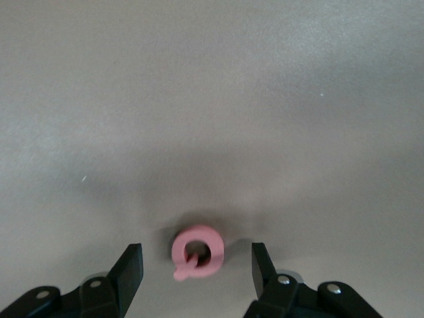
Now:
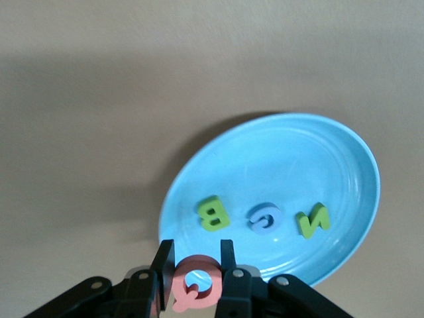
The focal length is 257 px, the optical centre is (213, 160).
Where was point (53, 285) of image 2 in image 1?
out of view
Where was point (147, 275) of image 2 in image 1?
on the gripper
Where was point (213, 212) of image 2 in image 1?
out of view
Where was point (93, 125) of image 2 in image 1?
out of view
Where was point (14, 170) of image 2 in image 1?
[411, 54]
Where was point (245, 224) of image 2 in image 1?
out of view
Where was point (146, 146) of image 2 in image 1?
out of view
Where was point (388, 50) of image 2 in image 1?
out of view
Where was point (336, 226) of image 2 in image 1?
out of view
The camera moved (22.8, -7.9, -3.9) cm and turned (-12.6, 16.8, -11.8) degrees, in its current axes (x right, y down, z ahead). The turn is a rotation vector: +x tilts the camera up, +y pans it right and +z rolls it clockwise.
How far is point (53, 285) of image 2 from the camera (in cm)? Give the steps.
In image 1: out of view, so can't triangulate
Depth: about 24.0 cm
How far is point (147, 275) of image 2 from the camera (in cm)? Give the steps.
In image 1: it moves with the camera, so can't triangulate
Depth: about 11.6 cm
